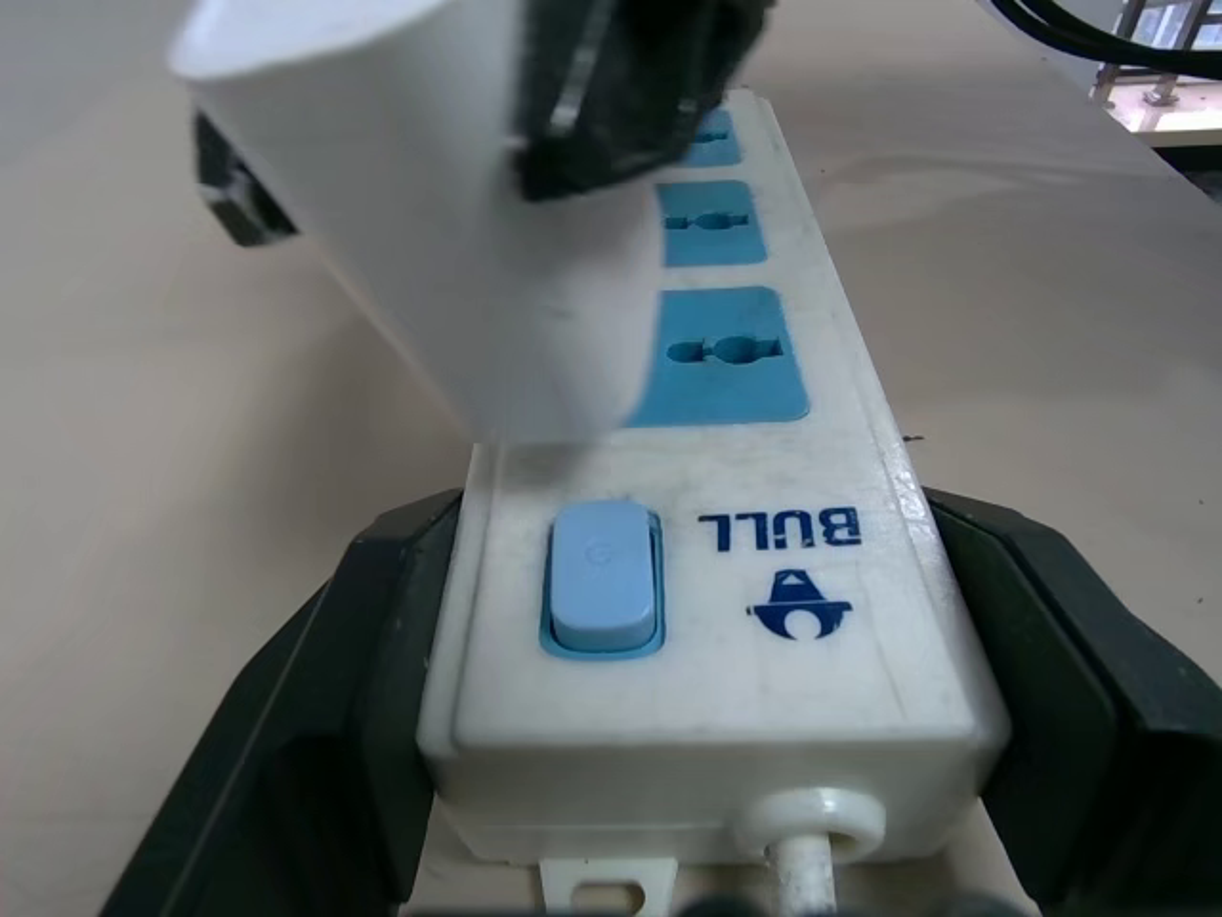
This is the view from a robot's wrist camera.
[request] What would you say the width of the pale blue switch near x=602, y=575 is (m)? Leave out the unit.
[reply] 0.012
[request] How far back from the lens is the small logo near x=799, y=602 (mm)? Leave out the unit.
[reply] 77
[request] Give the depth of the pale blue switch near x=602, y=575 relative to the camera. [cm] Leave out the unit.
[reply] 7.7
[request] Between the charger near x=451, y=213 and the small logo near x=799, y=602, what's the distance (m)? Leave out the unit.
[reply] 0.050
